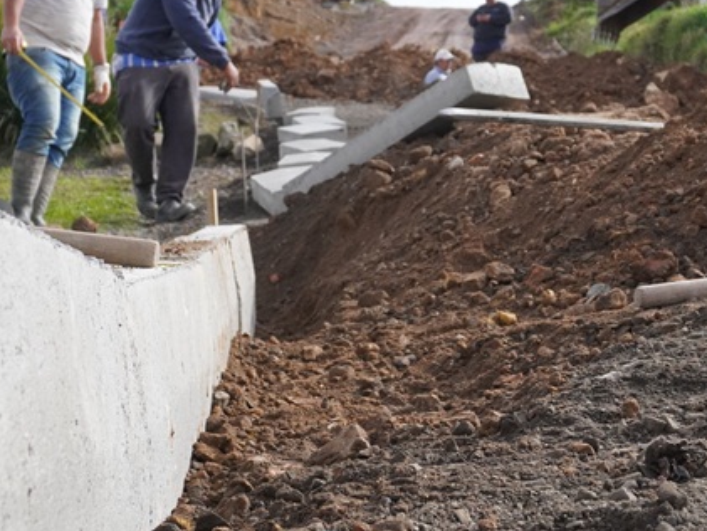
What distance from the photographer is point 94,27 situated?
262 inches

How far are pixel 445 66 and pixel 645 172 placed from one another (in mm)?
8601

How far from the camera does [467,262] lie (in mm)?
5275

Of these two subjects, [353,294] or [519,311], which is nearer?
[519,311]

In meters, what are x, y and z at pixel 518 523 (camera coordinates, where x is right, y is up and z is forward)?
(0.31, -0.48, 2.32)

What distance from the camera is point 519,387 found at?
3.37m

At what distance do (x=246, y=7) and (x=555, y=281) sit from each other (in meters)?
28.7

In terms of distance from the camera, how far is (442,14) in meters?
39.0

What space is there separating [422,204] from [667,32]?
45.3ft

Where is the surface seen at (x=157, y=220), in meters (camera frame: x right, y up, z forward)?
(-1.24, 0.28, 7.80)

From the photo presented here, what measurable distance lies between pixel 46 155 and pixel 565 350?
3310 millimetres

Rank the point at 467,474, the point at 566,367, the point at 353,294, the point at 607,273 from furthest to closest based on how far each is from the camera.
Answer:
the point at 353,294
the point at 607,273
the point at 566,367
the point at 467,474

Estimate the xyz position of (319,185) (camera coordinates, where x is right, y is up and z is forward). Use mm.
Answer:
(-220, 523, 8076)

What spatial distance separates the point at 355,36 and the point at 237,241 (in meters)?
29.7

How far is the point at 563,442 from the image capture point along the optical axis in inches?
109

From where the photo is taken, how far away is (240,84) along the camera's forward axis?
50.1 ft

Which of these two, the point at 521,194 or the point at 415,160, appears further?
the point at 415,160

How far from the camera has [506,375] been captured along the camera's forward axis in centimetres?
360

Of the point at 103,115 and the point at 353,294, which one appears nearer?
the point at 353,294

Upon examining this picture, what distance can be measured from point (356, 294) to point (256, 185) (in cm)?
323

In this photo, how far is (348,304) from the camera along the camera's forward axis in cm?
530

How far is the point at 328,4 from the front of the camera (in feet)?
128

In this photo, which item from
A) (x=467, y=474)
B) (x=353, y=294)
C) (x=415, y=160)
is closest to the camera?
(x=467, y=474)
